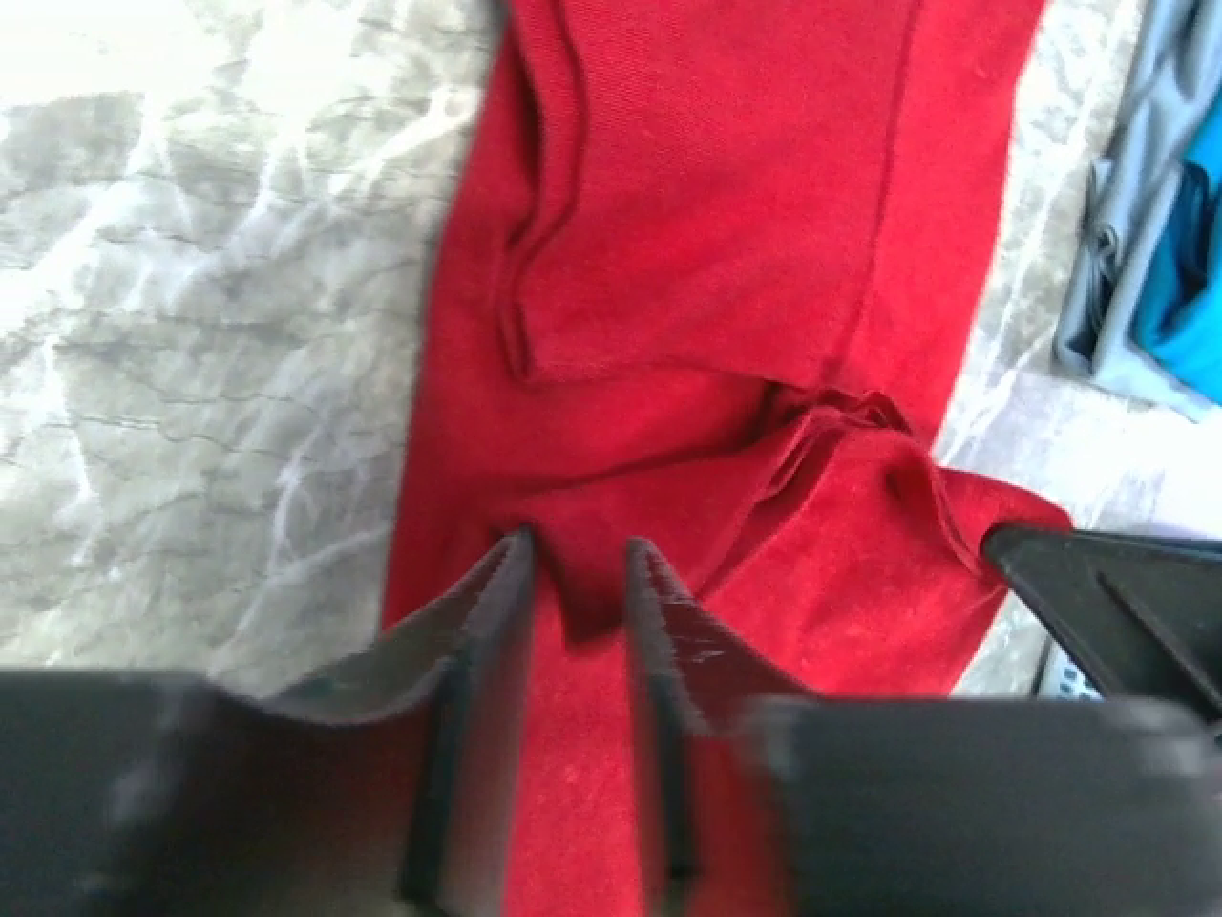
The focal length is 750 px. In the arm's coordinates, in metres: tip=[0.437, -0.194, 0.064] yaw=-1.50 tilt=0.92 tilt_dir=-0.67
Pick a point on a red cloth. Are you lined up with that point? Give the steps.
Red cloth: pixel (764, 249)
Going straight down, the gripper lands at: (481, 508)
Gap right in the image ≈ 0.085 m
Gap up in the image ≈ 0.060 m
Image right, in the arm's axes = (cos(yaw), sin(yaw)) = (cos(-1.50), sin(-1.50)) = (0.071, -0.997)
Image up, in the arm's axes = (-sin(yaw), cos(yaw)) = (0.997, 0.071)
Move = gap right × image right + gap up × image up = 0.085 × (0.071, -0.997) + 0.060 × (0.997, 0.071) = (0.066, -0.080) m
Goal = tip + move = (0.437, -0.194) + (0.066, -0.080) = (0.503, -0.274) m
Distance to move = √(0.066² + (-0.080)²) = 0.104 m
Lined up (within 0.02 m)? 0.104 ≥ 0.02, so no
